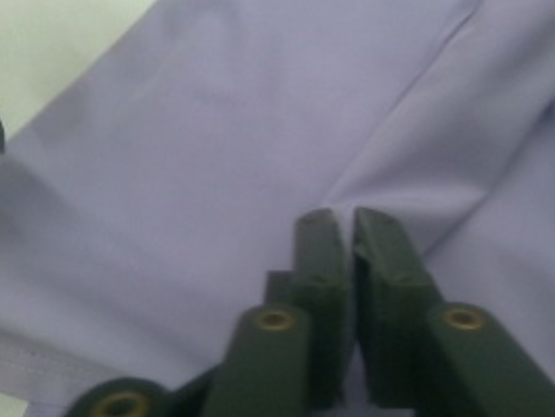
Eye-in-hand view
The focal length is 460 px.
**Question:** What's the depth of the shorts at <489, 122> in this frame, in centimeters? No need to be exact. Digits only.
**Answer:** 11

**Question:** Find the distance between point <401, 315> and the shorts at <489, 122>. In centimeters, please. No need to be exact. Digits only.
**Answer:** 6

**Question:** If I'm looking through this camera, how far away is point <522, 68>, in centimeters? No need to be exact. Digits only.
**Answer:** 12

